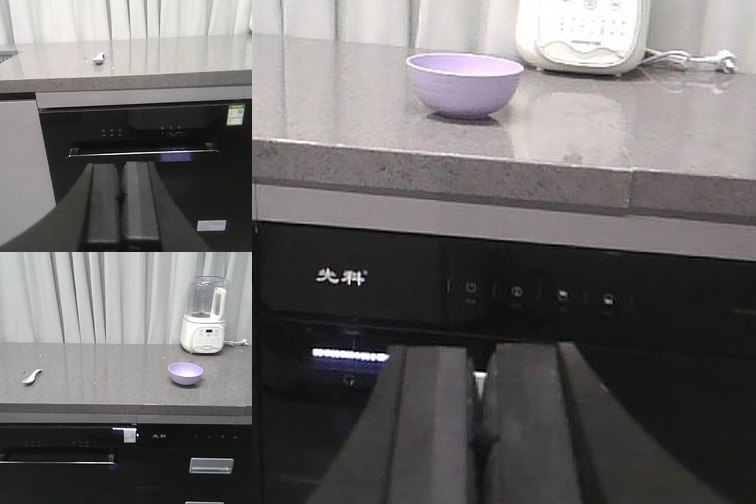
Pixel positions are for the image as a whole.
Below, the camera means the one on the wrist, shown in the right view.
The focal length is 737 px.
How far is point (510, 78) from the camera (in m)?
0.796
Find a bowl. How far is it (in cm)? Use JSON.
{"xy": [467, 83], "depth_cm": 77.4}
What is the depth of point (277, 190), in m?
0.727
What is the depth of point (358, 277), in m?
0.756
